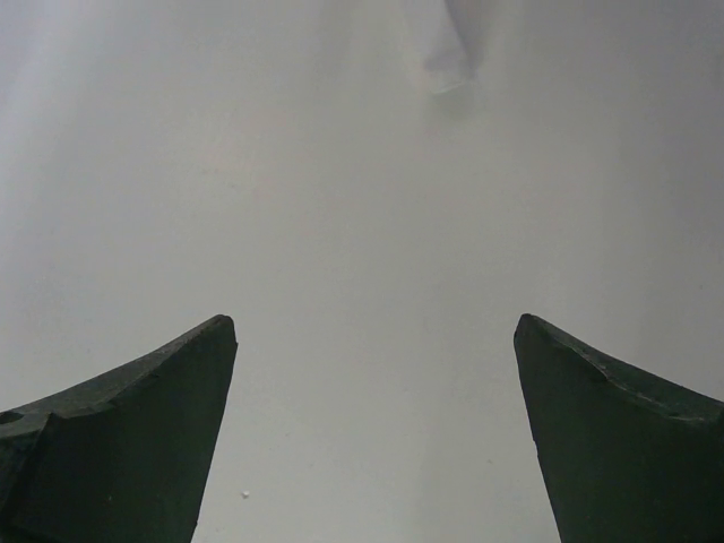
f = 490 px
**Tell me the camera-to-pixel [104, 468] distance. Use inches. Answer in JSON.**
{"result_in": 3.1}

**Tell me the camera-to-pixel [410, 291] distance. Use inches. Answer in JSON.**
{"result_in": 12.2}

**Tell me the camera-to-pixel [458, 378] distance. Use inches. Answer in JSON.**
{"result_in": 11.8}

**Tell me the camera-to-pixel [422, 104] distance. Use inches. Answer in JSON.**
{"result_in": 12.7}

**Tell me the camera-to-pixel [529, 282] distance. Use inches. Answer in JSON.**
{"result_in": 11.8}

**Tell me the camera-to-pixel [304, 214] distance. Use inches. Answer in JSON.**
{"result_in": 12.8}

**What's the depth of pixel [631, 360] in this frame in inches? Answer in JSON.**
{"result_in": 11.3}

